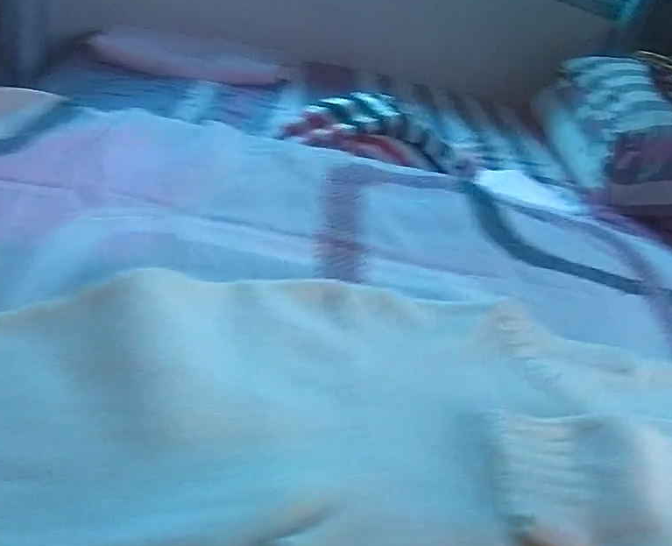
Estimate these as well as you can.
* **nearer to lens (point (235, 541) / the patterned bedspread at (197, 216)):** Point (235, 541).
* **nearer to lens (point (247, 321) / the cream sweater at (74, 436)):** The cream sweater at (74, 436).
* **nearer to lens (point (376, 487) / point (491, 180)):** Point (376, 487).
